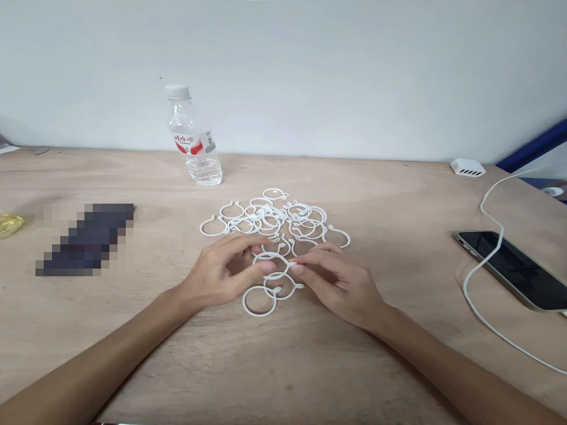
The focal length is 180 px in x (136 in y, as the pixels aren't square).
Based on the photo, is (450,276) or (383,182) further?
(383,182)

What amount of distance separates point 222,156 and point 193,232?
0.330 metres

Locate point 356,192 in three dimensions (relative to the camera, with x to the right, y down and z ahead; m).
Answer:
(0.162, -0.060, 0.438)

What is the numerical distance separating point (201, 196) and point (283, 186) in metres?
0.185

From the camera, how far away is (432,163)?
0.592 metres

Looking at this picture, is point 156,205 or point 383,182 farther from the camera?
point 383,182

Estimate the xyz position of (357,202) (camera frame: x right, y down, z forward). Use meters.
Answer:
(0.154, -0.028, 0.411)

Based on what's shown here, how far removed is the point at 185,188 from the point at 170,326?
328 millimetres

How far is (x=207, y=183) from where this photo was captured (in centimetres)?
40.7

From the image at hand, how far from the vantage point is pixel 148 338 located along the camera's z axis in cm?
16.3

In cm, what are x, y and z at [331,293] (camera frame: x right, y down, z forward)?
(4.8, 11.0, 19.8)

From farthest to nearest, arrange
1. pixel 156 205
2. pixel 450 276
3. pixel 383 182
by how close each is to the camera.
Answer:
pixel 383 182 → pixel 156 205 → pixel 450 276

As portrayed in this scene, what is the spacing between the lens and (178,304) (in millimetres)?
182

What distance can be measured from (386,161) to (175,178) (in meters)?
0.593

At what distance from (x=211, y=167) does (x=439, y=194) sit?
0.522 meters

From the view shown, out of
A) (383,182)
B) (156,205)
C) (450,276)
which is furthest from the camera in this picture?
(383,182)

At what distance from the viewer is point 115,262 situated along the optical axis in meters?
0.248

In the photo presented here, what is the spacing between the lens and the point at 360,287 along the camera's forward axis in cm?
19.3

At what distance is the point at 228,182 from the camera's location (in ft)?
1.377

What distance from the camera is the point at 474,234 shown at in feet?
1.240

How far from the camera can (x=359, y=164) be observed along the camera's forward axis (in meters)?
0.551

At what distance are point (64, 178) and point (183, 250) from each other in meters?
0.432
